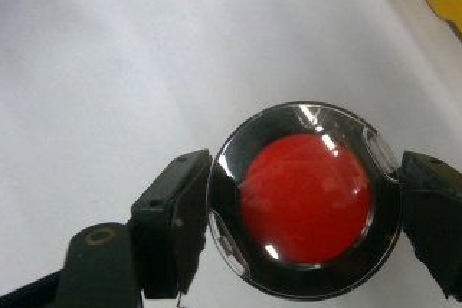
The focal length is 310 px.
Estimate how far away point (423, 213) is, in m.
0.08
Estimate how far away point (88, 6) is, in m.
0.20
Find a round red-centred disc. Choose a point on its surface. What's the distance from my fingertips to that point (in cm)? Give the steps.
Where the fingertips would meet: at (297, 174), depth ≈ 11.2 cm
Round red-centred disc: at (304, 187), depth ≈ 8.1 cm
Ahead = object depth − fingertip depth = 8.1 − 11.2 = -3.1 cm
Right of the fingertips ≈ -0.1 cm
Down from the fingertips ≈ 0.2 cm
Distance = √(ahead² + right² + down²) = √((-3.1)² + (-0.1)² + 0.2²) = 3.1 cm
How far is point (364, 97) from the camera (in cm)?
18.6
